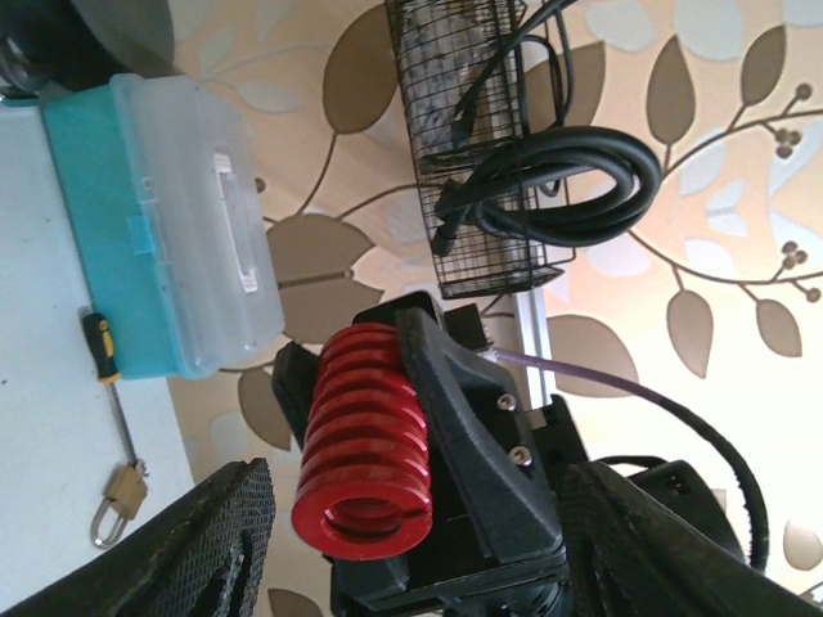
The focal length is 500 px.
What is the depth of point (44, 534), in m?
0.35
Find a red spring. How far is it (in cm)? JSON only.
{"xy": [364, 489], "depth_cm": 9.7}
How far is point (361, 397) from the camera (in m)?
0.11
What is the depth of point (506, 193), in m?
0.42
